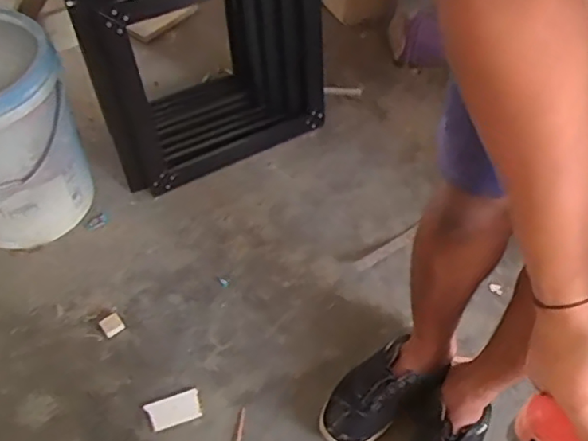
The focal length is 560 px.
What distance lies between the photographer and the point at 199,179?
126.9 centimetres

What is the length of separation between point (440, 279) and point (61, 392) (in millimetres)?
685

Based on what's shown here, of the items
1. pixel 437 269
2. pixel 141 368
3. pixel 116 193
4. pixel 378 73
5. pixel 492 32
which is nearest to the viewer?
pixel 492 32

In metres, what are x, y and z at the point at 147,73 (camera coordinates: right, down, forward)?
(-0.392, -0.393, 1.511)

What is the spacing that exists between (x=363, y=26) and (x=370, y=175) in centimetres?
55.4

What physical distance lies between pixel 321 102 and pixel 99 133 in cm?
61.1

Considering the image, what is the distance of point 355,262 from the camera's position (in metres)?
1.137

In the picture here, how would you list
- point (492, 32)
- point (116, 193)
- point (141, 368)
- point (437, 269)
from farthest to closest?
point (116, 193) > point (141, 368) > point (437, 269) > point (492, 32)

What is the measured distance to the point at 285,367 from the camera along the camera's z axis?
101.3 centimetres

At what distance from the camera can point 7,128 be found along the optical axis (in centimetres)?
92.1

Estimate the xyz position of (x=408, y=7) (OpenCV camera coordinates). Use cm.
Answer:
(28.2, -52.7, 142.4)

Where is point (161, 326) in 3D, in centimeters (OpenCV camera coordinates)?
(-25.0, 20.1, 105.1)

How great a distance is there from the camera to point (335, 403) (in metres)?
0.933

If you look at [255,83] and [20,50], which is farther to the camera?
[255,83]

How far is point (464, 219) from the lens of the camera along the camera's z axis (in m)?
0.645

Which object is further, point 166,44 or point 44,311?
point 166,44

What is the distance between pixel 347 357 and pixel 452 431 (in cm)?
23.1

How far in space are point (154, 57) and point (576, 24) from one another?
1.377 metres

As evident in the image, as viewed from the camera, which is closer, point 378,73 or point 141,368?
point 141,368

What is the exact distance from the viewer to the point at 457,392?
2.867 feet

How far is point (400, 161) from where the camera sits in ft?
4.421

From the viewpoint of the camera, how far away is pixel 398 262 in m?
1.133

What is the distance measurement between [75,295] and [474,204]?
0.795 metres
